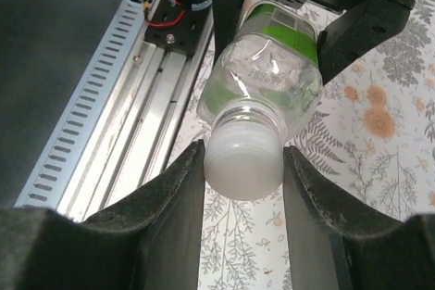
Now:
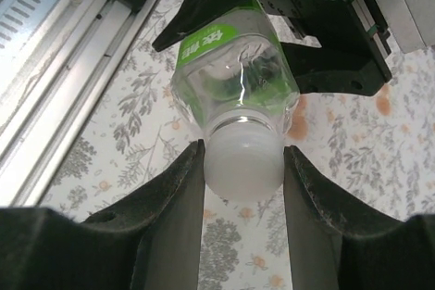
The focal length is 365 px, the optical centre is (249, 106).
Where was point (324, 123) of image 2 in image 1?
[414, 114]
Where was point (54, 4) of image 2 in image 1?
[120, 69]
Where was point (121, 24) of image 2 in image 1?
[180, 70]
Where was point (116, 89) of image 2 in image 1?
[186, 129]
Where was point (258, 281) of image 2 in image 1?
out of view
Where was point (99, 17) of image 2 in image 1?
[160, 70]
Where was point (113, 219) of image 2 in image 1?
on the gripper
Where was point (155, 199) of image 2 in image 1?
on the gripper
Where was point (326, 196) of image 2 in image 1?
on the gripper
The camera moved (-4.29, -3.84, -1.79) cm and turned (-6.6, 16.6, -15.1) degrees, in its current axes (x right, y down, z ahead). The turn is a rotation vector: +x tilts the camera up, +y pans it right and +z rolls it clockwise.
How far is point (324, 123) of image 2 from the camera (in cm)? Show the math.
In image 1: (414, 114)
Lens distortion: small
With the camera's turn undone = (414, 114) rotated by (6.6, -16.6, 15.1) degrees = (298, 99)
Shift in x = 298 - 324 = -26 px
Pixels from centre = 298 - 249 = 49 px
Depth = (focal length · move right - pixels from centre · move ahead) / shift = (365 · (-4.29) - 49 · (-1.79)) / (-26) = (-1565.85 - (-87.71)) / (-26) = -1478.14 / (-26) = 56.9 cm
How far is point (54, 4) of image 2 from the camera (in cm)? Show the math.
In image 1: (120, 69)
Lens distortion: small
With the camera's turn undone = (120, 69) rotated by (6.6, -16.6, 15.1) degrees = (3, -38)
Shift in x = 3 - 54 = -51 px
Pixels from centre = 3 - 249 = -246 px
Depth = (focal length · move right - pixels from centre · move ahead) / shift = (365 · (-4.29) - (-246) · (-1.79)) / (-51) = (-1565.85 - 440.34) / (-51) = -2006.19 / (-51) = 39.3 cm
